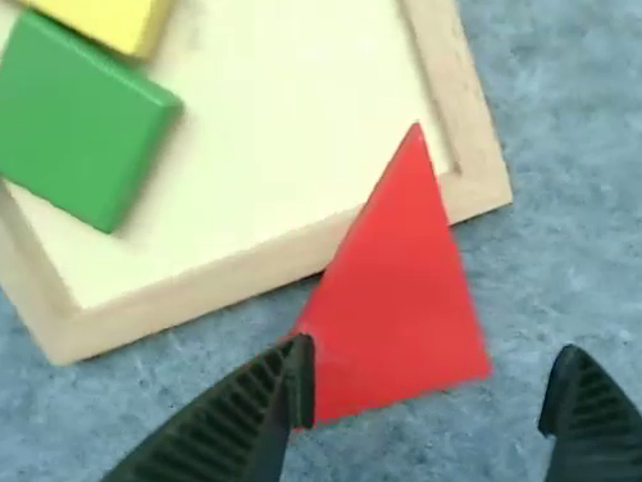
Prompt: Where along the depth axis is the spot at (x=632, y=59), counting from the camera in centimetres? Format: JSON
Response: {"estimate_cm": 12.1}

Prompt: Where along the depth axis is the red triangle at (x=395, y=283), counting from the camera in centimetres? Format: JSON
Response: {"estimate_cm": 13.0}

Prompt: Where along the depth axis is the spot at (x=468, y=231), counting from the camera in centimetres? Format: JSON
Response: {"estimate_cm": 13.7}

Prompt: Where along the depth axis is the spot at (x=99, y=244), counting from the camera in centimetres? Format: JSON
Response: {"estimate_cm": 14.7}

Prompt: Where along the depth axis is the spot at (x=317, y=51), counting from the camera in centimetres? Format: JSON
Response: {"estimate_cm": 12.6}

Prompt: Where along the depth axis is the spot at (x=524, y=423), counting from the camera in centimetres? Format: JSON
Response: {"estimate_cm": 15.2}

